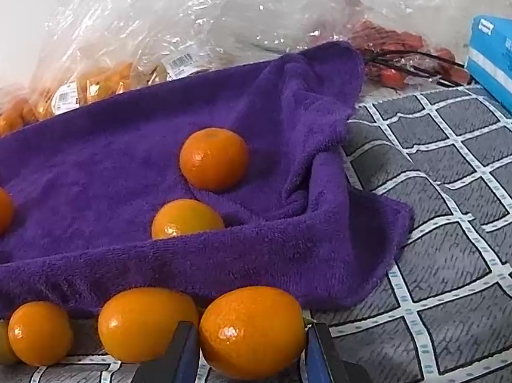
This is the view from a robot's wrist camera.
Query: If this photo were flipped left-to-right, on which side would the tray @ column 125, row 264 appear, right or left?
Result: right
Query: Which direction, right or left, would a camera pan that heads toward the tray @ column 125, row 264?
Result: left
